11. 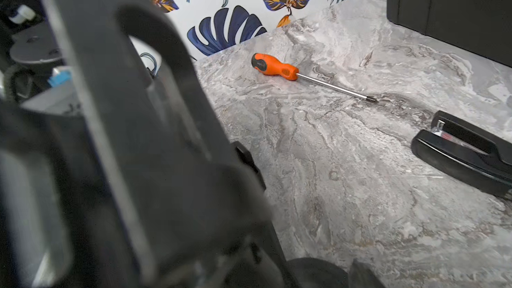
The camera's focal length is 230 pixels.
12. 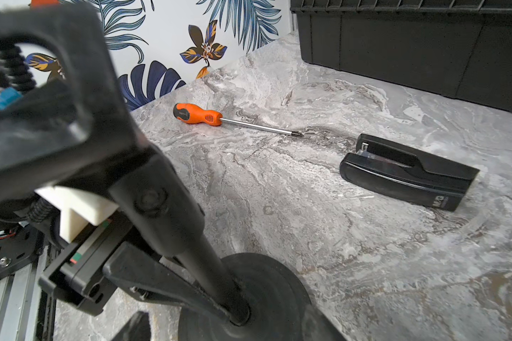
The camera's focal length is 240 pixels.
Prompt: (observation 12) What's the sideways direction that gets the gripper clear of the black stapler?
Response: Left

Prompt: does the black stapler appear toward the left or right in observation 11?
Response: Right

